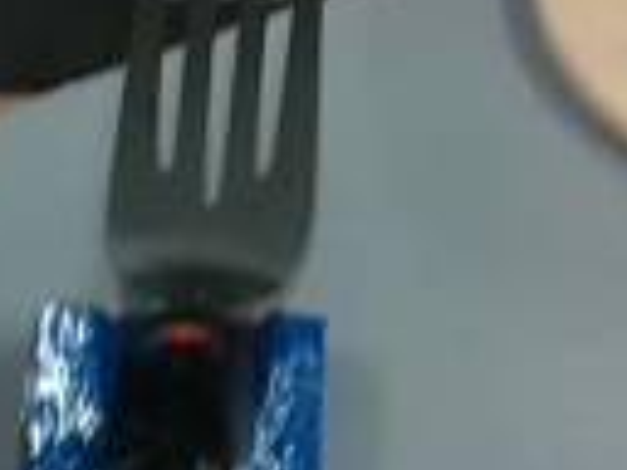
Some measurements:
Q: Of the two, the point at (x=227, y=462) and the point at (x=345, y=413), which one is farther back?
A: The point at (x=345, y=413).
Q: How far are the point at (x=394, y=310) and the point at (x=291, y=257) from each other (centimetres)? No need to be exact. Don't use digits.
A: Two centimetres.
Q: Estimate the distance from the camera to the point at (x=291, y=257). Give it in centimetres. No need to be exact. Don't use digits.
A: Thirty centimetres.
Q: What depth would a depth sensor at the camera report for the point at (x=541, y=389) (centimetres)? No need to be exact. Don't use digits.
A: Thirty centimetres.
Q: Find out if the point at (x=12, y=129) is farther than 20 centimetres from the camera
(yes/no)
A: Yes.
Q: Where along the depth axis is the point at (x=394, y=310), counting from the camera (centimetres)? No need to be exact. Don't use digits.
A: Thirty centimetres.
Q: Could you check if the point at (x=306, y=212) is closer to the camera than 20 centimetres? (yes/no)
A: No.
